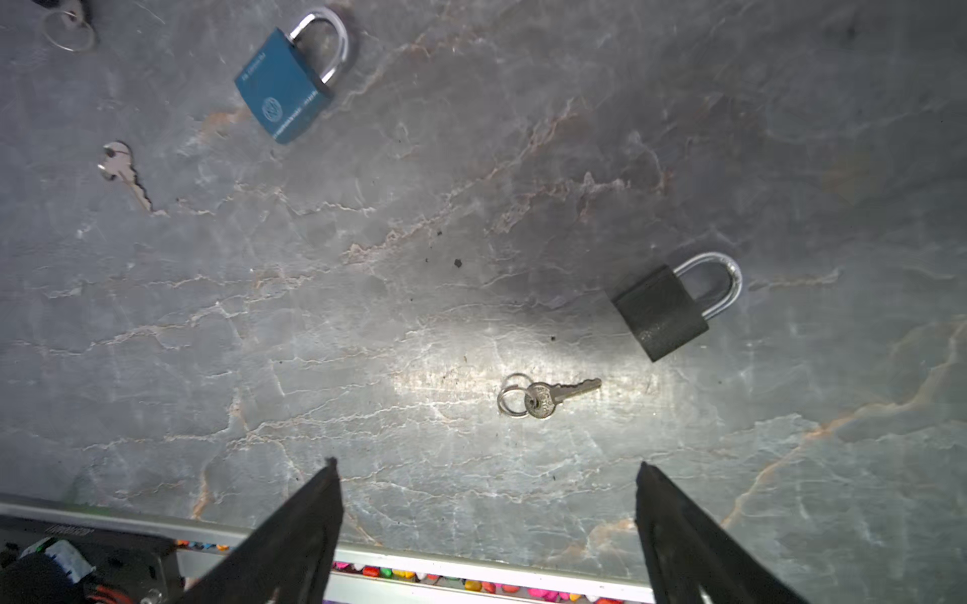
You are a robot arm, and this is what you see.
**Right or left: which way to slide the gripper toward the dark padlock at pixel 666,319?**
right

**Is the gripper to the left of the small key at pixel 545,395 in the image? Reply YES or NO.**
YES

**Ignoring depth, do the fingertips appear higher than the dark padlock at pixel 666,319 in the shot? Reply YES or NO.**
NO

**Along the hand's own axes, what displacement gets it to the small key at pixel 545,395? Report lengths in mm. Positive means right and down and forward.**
31, 36, 72

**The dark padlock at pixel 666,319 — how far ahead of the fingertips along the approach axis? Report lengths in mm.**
65

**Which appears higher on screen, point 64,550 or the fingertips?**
the fingertips

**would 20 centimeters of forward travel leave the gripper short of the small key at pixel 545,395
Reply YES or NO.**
NO

